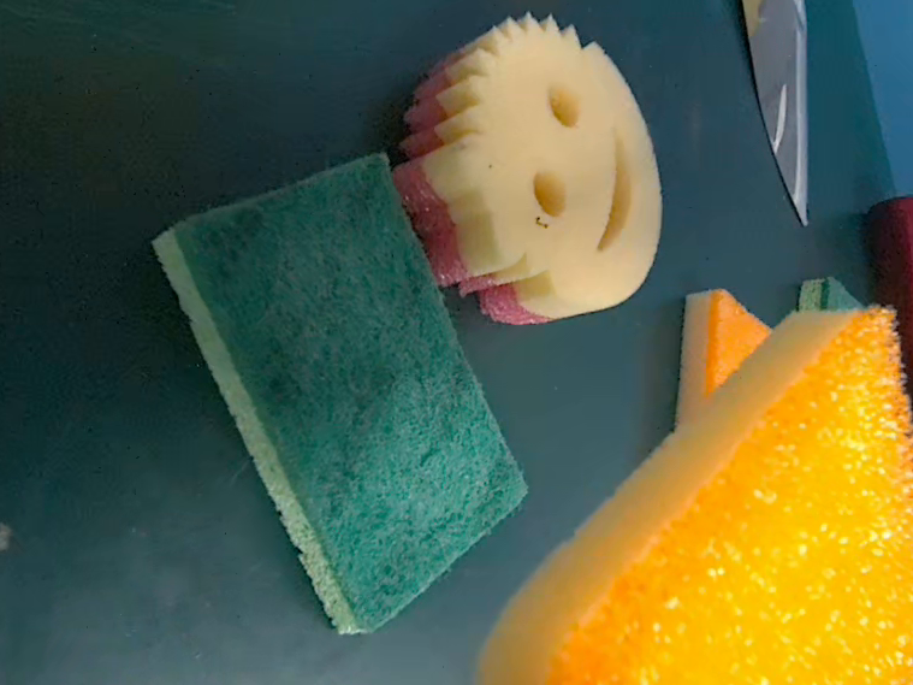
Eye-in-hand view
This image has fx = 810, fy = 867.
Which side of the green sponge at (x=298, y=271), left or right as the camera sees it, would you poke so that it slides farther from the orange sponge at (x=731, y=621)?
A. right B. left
A
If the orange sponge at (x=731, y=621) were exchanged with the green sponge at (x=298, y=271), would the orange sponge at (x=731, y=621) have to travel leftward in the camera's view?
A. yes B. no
A
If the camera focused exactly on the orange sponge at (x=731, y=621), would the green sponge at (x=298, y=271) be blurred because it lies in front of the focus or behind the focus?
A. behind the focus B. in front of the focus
A
